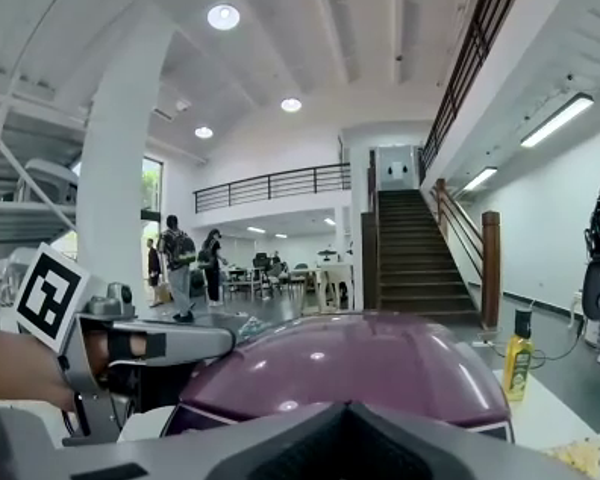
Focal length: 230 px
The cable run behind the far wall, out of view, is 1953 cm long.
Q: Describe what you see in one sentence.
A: A shiny purple rounded object sits close to my gripper, with a bottle of yellow liquid to its right and a large white hall with stairs, a railed balcony and a few people behind.
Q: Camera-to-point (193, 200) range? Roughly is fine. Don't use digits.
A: eight hundred thirty centimetres
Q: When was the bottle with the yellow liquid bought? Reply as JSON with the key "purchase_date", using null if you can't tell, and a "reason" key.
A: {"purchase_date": null, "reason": "A photo can't show when the bottle was bought."}
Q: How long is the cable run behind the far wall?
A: 1953 cm
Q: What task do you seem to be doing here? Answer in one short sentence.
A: I seem to be handling or working on a shiny purple object, but the exact task isn't clear.
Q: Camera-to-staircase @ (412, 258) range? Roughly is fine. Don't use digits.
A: three hundred twenty-six centimetres
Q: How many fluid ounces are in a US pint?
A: 16 fluid ounces
